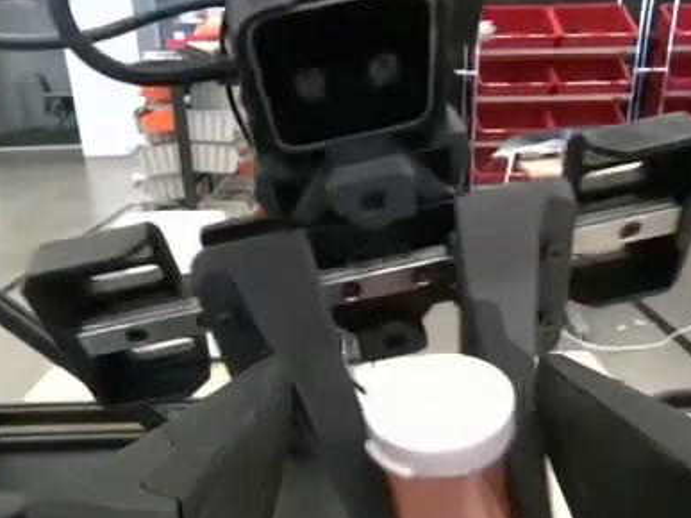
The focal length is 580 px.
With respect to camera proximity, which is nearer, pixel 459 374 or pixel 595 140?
pixel 459 374

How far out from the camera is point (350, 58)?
15.0cm

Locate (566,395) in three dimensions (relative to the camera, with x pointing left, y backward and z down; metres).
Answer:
(-0.035, -0.090, 0.022)

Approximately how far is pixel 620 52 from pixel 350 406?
4.590m

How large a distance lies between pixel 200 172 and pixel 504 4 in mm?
2758

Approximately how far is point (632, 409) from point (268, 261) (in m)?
0.099

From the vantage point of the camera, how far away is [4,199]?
15.521 feet

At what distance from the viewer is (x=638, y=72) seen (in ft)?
13.393

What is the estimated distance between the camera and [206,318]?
0.160m

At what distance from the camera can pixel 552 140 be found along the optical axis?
2.547 metres

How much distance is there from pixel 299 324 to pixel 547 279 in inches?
2.73

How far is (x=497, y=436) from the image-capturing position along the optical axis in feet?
0.324

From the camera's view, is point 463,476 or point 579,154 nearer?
point 463,476

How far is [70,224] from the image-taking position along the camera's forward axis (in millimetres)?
4052

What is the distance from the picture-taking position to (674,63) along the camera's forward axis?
161.26 inches

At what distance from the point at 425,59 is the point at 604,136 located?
0.063m

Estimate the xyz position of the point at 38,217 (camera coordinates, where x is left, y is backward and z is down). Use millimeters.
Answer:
(2240, -4250, -304)

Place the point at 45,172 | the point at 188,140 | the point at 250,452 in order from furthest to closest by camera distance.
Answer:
the point at 45,172
the point at 188,140
the point at 250,452

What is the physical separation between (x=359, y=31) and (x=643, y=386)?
7.959 feet

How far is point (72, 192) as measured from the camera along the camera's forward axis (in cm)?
483.5

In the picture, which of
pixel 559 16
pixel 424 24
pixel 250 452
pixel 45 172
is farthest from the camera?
pixel 45 172

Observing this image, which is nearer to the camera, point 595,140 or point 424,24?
point 424,24

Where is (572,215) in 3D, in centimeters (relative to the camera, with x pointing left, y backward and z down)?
(-6.1, -15.5, -1.2)
